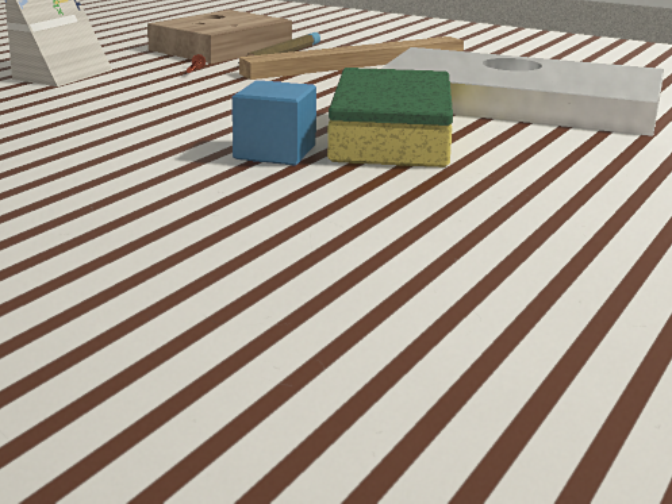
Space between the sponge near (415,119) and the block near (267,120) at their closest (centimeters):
0.8 centimetres
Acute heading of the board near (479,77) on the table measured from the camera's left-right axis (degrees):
20°
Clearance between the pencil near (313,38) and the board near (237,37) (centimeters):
0.6 centimetres
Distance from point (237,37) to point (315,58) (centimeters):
7.0 centimetres
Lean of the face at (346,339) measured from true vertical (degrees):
90°
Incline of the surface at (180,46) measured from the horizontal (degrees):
90°
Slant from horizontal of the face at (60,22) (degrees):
61°
